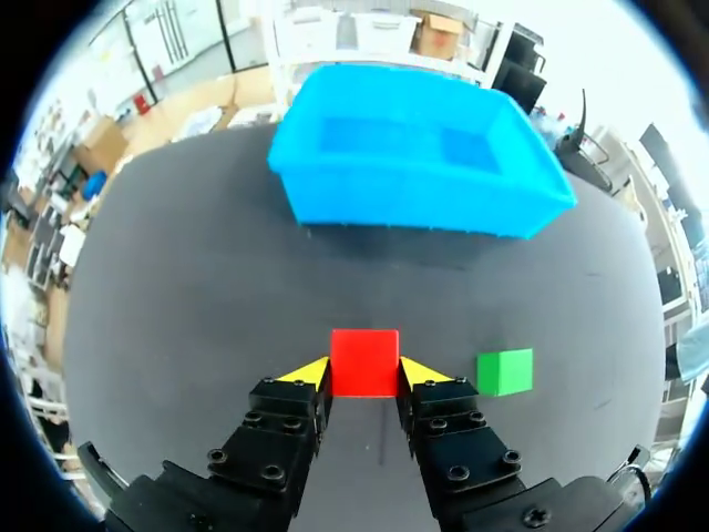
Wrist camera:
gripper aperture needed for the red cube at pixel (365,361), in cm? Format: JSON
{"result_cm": 3.4}
